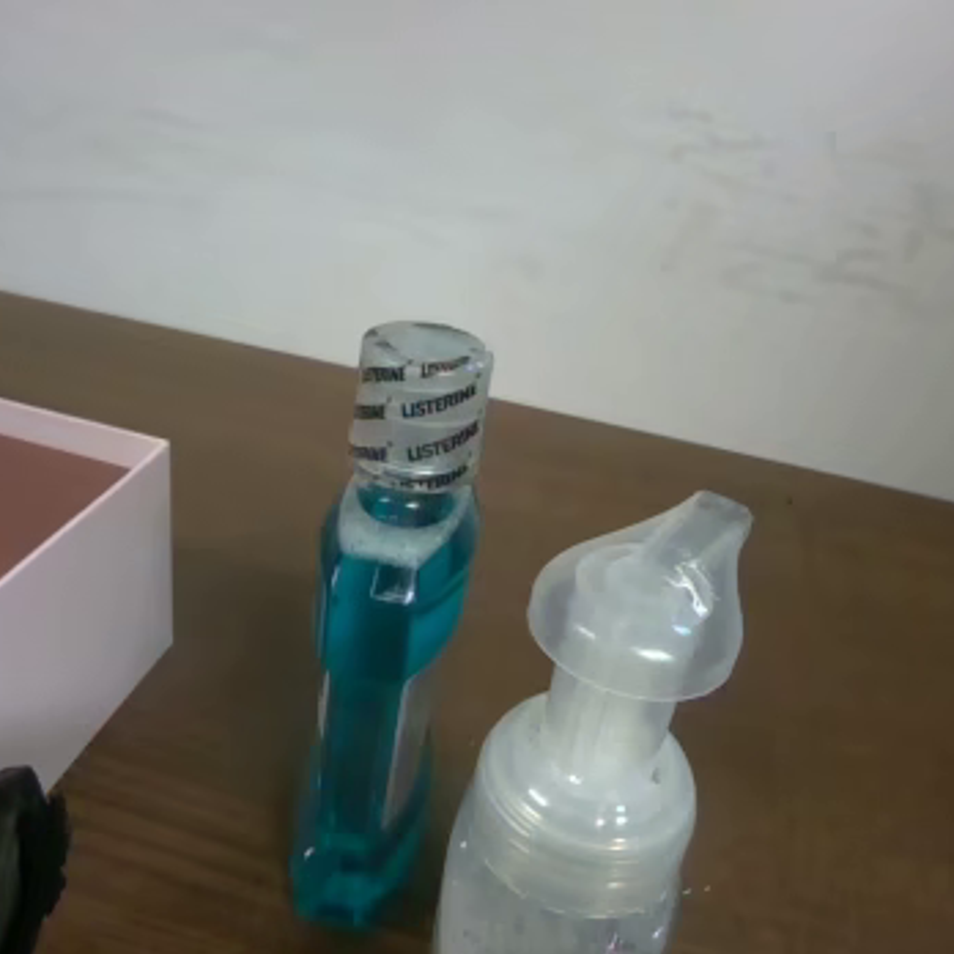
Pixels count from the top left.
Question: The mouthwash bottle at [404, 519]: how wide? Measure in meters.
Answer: My estimate is 0.032 meters.

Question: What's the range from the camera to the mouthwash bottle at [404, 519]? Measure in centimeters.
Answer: It's roughly 21.0 centimeters from the lens.

